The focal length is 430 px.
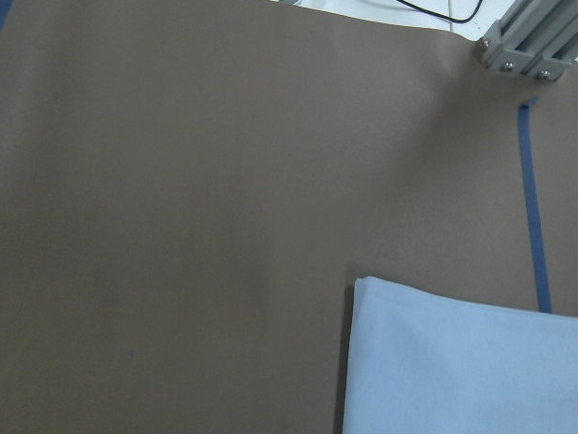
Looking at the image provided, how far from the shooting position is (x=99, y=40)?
1.020 ft

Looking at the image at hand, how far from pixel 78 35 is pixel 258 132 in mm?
146

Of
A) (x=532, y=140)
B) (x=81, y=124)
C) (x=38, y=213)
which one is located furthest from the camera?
(x=532, y=140)

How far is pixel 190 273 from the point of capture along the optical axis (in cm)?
26.2

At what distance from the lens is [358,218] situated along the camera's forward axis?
29.4cm

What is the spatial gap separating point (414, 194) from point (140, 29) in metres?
0.233

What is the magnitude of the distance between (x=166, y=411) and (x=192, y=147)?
16.4 cm

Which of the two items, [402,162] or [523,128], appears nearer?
[402,162]

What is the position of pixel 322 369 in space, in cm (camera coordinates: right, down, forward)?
(2.0, 8.9, 25.4)

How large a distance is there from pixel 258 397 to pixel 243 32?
0.261m

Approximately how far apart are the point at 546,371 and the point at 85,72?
365mm

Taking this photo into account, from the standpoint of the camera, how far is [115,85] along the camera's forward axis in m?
0.300

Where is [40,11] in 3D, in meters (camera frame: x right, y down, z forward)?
(-0.179, -0.148, 0.311)

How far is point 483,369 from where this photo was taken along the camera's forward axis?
0.269 metres

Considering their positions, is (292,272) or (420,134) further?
(420,134)

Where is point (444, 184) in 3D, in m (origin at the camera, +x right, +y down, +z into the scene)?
(0.112, -0.024, 0.316)

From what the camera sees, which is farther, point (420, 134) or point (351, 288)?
point (420, 134)

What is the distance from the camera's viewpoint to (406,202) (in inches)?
12.00

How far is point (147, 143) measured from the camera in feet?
0.947

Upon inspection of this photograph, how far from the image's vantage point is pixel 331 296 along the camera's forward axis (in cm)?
27.2

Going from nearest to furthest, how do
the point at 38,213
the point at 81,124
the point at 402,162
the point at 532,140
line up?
the point at 38,213 < the point at 81,124 < the point at 402,162 < the point at 532,140

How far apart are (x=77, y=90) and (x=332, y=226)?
7.71 inches

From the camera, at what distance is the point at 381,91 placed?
33.7 cm
